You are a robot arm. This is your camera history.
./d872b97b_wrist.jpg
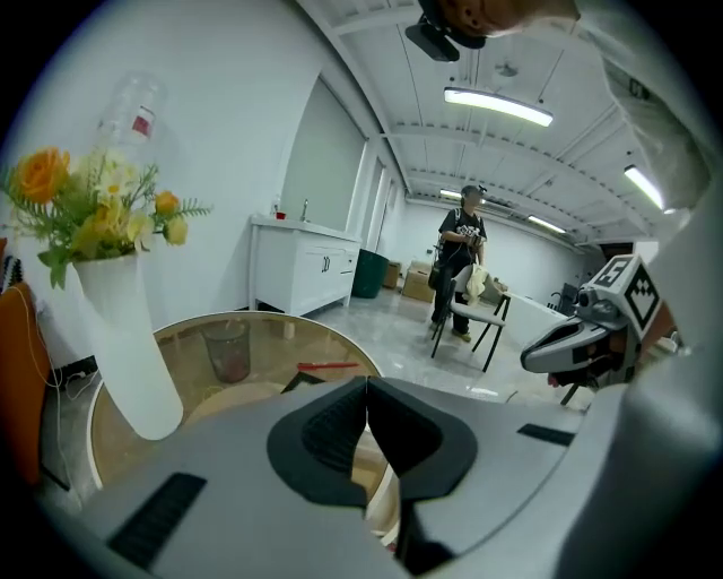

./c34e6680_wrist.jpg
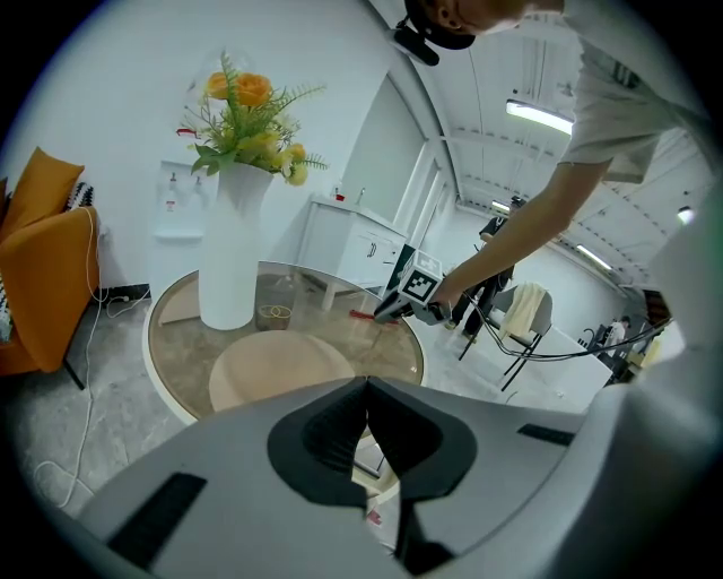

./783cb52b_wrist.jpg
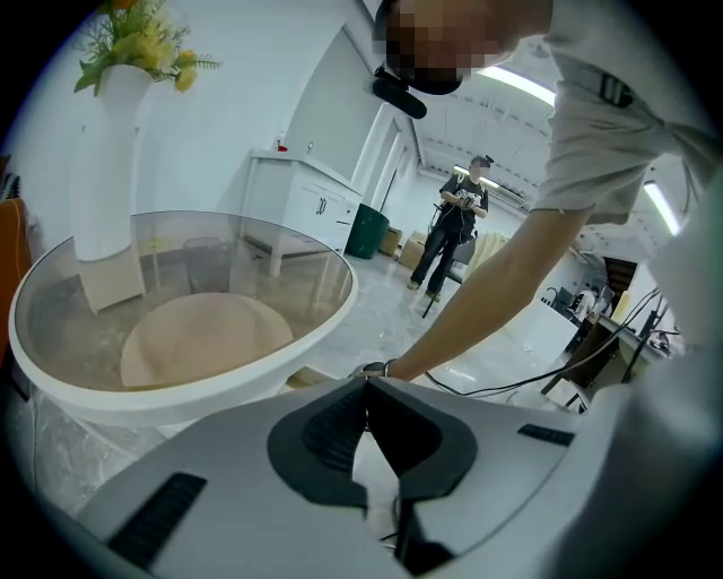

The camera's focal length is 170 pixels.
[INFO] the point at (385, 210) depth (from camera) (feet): 13
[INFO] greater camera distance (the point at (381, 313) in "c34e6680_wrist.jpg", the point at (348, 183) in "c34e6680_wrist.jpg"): point at (348, 183) in "c34e6680_wrist.jpg"
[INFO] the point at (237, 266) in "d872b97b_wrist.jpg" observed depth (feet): 3
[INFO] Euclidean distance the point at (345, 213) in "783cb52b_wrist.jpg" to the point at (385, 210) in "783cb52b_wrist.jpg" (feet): 9
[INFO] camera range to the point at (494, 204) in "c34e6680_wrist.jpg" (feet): 11
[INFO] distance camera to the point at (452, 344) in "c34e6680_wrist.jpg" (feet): 5
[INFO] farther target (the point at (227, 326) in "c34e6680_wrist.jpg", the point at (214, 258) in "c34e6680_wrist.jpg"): point at (227, 326) in "c34e6680_wrist.jpg"
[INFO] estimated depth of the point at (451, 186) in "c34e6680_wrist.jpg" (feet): 12
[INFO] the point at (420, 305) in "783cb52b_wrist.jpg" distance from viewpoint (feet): 5
